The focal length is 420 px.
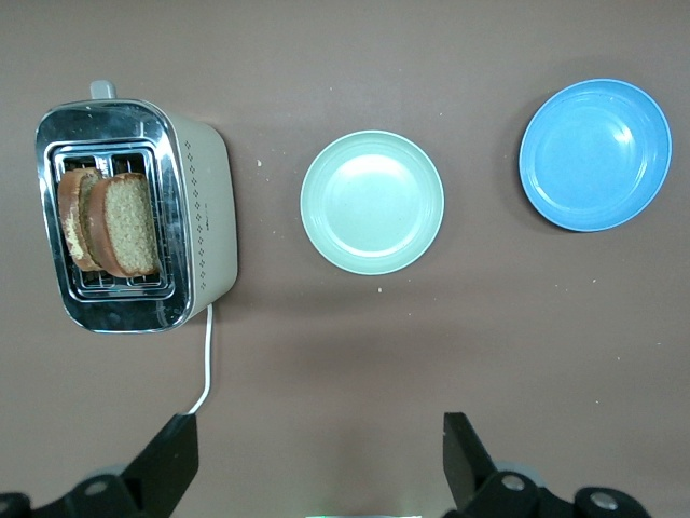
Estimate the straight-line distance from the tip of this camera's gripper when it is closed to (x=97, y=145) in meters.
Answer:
0.40

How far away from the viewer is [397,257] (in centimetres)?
59.9

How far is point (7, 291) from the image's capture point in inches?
25.74

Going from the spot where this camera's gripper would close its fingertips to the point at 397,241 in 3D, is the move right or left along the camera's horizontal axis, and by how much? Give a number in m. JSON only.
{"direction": "right", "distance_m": 0.080}

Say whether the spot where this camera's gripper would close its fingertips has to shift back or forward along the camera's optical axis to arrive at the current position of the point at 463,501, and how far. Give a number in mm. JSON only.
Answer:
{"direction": "back", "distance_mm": 43}

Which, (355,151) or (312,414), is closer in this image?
(355,151)

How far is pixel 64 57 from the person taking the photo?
584 mm

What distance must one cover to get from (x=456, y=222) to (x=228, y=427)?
488 mm

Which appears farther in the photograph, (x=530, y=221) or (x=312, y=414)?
(x=312, y=414)

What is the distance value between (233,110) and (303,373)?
15.95 inches

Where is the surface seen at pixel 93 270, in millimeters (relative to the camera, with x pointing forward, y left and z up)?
(453, 279, -7)

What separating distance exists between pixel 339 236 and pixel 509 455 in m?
0.45

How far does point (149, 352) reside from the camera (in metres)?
0.66

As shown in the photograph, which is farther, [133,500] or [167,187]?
[167,187]

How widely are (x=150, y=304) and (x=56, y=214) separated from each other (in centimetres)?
13.6

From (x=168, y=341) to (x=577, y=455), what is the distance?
67.4cm

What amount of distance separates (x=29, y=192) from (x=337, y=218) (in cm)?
46.7

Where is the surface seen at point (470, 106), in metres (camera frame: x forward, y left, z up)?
(0.570, -0.167, 0.216)

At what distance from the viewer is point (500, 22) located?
0.55m

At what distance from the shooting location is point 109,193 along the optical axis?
1.315 feet

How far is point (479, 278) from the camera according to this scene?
61.4 centimetres

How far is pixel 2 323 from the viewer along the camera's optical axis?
0.66 metres

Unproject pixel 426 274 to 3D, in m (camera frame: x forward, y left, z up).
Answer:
(0.617, -0.114, -0.016)

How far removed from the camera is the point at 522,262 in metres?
0.61

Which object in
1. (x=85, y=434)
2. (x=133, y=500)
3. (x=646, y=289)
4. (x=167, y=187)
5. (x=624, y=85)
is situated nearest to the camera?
(x=133, y=500)

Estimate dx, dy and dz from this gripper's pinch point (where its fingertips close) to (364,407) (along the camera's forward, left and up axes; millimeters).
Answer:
(498, -36, -165)

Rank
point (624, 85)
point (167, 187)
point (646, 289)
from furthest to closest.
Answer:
1. point (646, 289)
2. point (624, 85)
3. point (167, 187)
